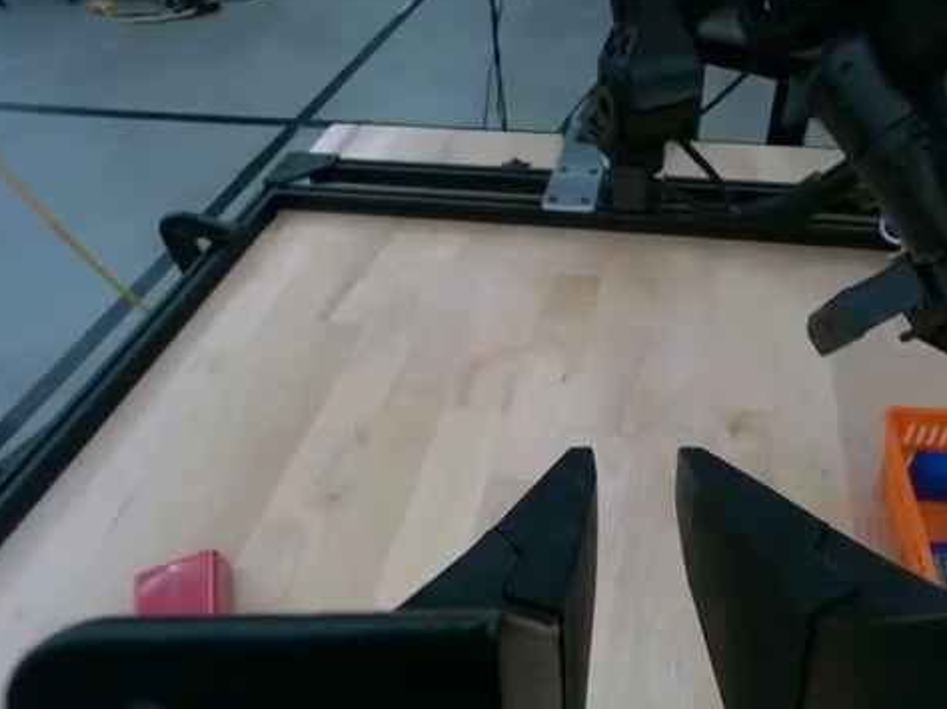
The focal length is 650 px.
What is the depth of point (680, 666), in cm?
34.8
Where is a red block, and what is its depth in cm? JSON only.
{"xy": [180, 588], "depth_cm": 36.0}
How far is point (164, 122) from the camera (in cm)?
270.3
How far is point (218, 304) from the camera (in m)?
0.567
